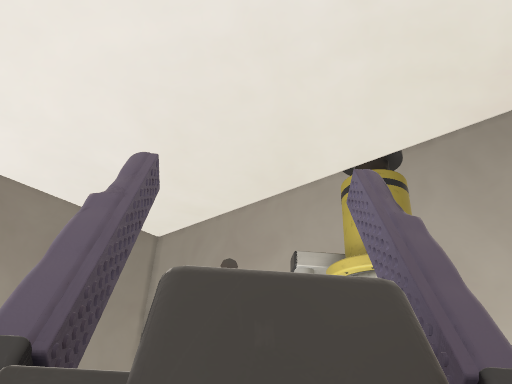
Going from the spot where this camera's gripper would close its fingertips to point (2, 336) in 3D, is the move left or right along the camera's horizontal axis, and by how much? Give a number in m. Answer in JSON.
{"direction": "left", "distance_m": 0.046}

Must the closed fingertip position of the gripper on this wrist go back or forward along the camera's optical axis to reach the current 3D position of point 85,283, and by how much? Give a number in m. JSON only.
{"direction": "back", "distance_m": 0.076}

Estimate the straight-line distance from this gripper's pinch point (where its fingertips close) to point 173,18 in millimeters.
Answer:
226

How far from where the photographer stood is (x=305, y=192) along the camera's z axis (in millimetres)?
2031

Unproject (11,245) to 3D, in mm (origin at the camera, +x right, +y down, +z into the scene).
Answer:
(-1269, 278, 2061)

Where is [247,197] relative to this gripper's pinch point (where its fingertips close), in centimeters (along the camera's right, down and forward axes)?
(-1.3, 1.4, 43.7)

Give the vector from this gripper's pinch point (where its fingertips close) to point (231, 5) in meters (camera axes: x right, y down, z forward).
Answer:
(-0.020, -0.144, 0.151)

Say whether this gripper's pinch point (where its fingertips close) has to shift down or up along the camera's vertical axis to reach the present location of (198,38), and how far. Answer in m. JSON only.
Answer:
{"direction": "up", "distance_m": 0.129}

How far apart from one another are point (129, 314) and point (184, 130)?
2.263 metres

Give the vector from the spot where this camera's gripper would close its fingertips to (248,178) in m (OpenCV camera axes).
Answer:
(-0.010, -0.013, 0.387)

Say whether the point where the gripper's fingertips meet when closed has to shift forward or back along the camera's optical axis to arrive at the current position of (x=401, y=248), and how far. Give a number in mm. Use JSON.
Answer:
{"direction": "back", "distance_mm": 53}

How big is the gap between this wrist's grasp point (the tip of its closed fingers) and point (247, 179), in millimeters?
390

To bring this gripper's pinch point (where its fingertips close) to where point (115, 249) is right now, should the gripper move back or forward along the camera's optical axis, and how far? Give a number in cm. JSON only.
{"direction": "back", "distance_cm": 5.7}

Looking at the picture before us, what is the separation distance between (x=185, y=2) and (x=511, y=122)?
1545 millimetres

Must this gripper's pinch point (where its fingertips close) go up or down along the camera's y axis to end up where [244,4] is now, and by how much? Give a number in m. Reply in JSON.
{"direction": "up", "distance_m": 0.145}

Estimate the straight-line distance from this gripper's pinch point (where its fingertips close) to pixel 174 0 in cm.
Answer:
22.0

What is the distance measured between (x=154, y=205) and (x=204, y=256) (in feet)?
5.788

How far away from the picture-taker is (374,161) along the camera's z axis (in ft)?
2.250

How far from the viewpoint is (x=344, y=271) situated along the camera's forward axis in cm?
57.2

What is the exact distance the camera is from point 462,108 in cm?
41.2
